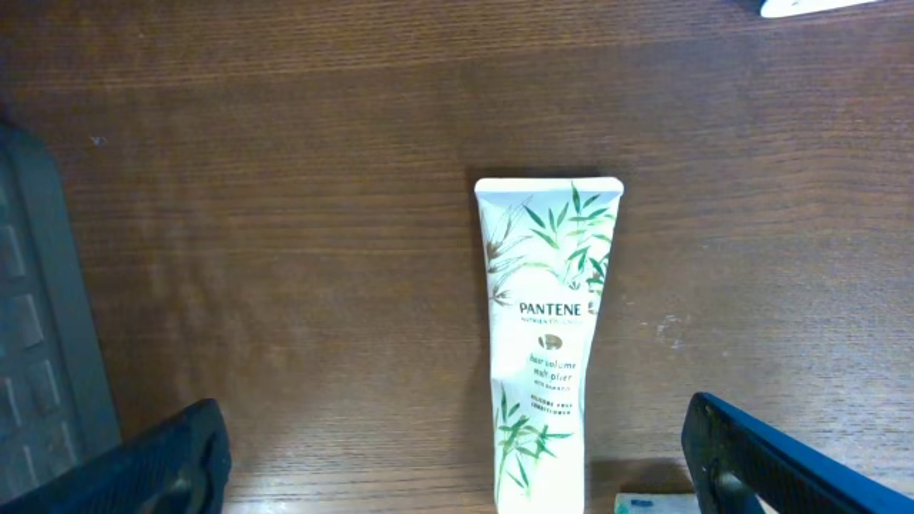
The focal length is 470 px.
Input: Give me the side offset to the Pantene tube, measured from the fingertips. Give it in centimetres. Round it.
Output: right: 5
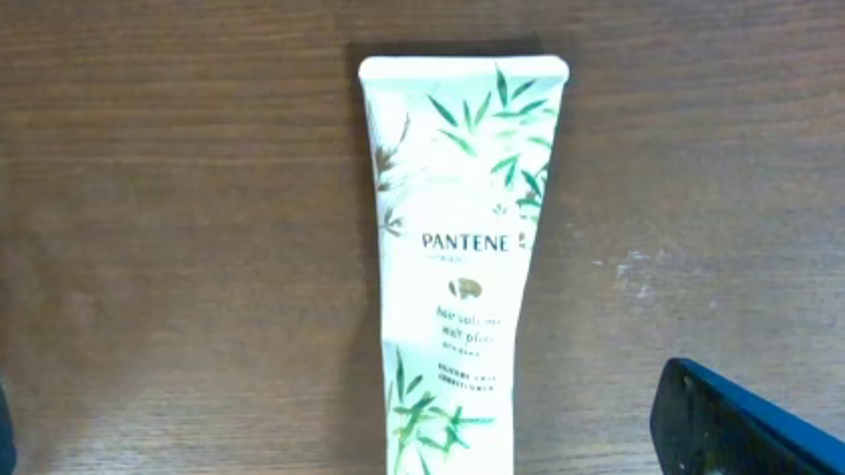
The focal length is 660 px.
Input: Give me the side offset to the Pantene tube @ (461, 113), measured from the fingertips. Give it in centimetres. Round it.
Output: right: 5
